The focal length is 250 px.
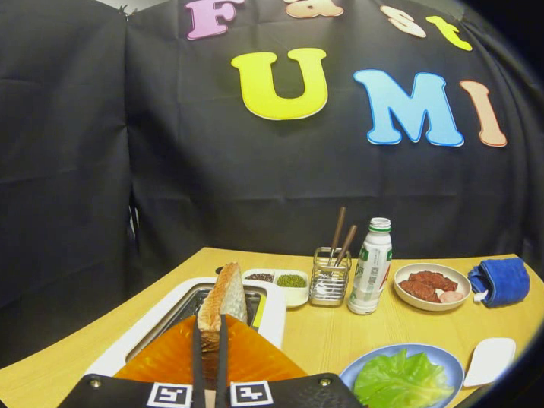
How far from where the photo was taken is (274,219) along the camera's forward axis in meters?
0.807

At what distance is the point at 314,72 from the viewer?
74.6 centimetres

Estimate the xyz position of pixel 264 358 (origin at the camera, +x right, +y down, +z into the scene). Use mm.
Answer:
(2, 74, 86)

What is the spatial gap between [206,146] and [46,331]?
90.9 centimetres

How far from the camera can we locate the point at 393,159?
736 millimetres

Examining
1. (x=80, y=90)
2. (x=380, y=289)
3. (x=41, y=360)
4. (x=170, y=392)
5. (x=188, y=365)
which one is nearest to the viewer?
(x=170, y=392)

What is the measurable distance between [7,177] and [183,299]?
0.648m

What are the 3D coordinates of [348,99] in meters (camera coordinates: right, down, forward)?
(0.276, -0.393, 0.742)

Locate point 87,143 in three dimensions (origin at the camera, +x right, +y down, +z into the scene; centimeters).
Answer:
(-60.0, -25.4, 64.7)

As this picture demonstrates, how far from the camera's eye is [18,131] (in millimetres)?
389

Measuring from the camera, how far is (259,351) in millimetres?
92

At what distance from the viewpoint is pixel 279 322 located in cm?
18.4

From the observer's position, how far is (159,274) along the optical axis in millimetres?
918

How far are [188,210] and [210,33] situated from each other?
2.800ft

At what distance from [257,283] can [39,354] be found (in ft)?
1.258

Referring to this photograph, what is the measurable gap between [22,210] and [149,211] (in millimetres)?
499

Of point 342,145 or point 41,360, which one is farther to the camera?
point 342,145

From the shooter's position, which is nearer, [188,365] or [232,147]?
[188,365]

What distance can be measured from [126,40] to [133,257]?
1.153m

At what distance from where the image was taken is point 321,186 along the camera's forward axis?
0.779m

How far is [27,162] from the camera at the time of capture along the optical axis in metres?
0.434

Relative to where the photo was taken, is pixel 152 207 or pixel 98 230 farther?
pixel 152 207

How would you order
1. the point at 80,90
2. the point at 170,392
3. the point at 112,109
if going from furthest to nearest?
the point at 112,109 > the point at 80,90 > the point at 170,392
